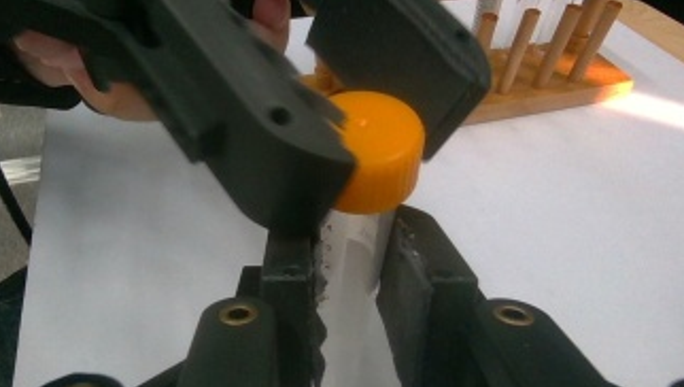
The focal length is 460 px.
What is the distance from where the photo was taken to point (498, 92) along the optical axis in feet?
1.103

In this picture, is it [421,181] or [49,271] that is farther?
[421,181]

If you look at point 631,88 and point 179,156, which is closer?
point 179,156

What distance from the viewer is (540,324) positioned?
0.231 ft

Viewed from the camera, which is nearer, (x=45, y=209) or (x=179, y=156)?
(x=45, y=209)

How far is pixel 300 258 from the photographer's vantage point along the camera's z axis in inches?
3.07

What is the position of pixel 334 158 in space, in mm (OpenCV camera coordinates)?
(-1, -6, 80)

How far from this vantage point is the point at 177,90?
8.8 centimetres

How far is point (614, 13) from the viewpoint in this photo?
1.024 ft

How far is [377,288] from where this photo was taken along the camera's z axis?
97mm

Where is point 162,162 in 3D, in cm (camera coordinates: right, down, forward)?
(-11.7, -2.0, 29.2)

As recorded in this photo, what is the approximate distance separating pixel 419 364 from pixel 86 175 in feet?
0.884

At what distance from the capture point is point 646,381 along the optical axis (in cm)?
21.1

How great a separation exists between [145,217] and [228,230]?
0.165 feet

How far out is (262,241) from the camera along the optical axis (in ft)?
0.823

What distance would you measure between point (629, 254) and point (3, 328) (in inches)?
14.27

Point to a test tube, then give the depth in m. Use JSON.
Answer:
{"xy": [353, 245], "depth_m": 0.085}
